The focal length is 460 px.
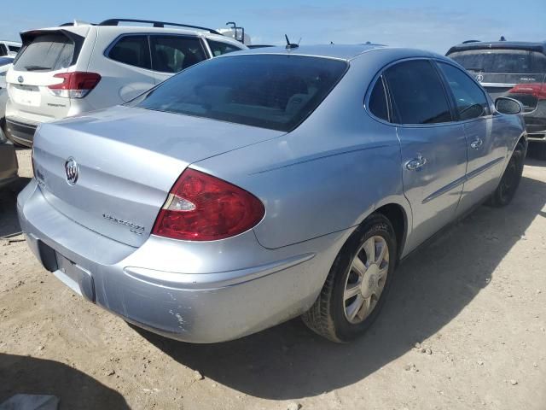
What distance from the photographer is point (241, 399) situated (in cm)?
212

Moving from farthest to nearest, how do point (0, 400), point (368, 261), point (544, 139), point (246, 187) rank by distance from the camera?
point (544, 139) > point (368, 261) > point (0, 400) > point (246, 187)

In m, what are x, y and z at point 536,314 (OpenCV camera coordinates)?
(1.66, 0.69, 2.91)

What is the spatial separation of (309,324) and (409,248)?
2.94ft

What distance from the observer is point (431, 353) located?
2494 millimetres

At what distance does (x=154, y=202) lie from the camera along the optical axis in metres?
1.75

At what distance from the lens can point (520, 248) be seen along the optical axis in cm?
392

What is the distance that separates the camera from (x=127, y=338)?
8.17 ft

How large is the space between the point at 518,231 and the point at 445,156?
74.7 inches

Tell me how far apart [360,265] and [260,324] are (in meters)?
0.72

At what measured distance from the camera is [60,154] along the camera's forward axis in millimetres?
2135

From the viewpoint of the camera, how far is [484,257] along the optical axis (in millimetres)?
3684

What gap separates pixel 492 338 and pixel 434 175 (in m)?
1.00

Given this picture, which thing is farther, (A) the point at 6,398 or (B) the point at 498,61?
(B) the point at 498,61

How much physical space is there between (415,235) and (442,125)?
762 millimetres

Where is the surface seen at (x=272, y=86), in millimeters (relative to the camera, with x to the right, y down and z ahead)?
(-2, -632, 2463)

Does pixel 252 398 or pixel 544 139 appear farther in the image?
pixel 544 139

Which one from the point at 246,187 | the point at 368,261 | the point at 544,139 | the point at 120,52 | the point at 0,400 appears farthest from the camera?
the point at 544,139

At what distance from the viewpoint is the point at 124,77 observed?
5324 millimetres

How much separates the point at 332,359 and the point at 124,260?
125cm

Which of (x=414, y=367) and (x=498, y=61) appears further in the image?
(x=498, y=61)

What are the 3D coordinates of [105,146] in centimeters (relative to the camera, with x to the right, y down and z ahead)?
(-70, -24, 192)

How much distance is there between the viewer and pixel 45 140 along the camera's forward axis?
7.45ft
